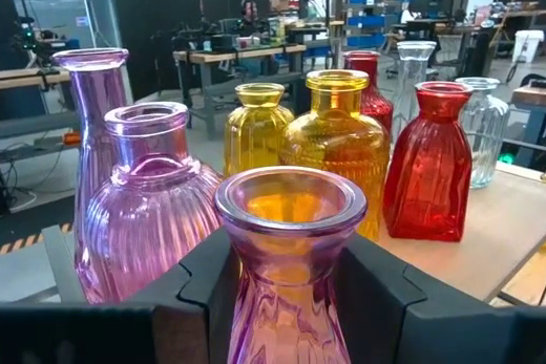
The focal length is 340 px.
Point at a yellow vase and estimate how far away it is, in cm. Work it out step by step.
Pixel: (334, 140)
Edge pixels: (282, 144), (388, 158)
Size in the image = √((388 − 282)² + (158 − 144)²) = 107 px
Real size ≈ 6.2 cm
Depth = focal length × real size ÷ size in the image = 340 × 6.2 ÷ 107 = 19.7 cm
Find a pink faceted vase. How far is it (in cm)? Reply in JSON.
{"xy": [292, 208], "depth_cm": 10.1}
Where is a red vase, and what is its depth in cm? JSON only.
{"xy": [429, 168], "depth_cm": 23.9}
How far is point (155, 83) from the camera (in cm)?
390.3
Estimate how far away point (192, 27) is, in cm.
379.4
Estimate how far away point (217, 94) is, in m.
3.537
